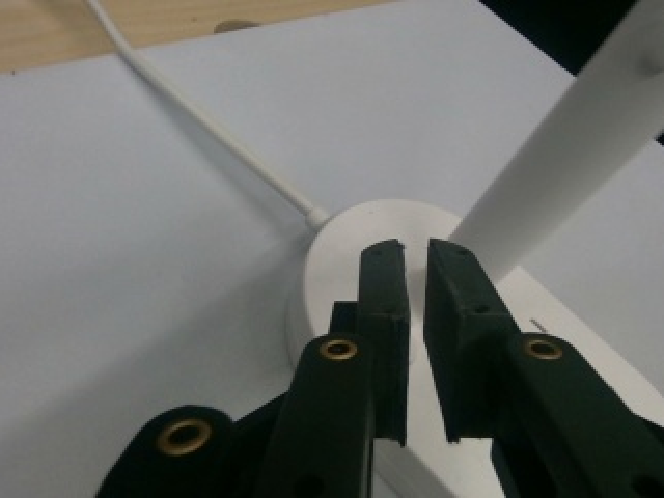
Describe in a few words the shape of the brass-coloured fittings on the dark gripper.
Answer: Round, like small rings
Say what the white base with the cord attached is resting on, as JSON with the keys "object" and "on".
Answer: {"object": "white base", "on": "flat white surface"}
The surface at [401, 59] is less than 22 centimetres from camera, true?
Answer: No.
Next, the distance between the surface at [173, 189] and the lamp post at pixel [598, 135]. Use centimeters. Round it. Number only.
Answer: 17
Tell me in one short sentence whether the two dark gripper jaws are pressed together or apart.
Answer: The gripper jaws are slightly apart, with a narrow gap between them.
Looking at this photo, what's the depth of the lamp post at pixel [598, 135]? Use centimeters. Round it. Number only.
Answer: 9
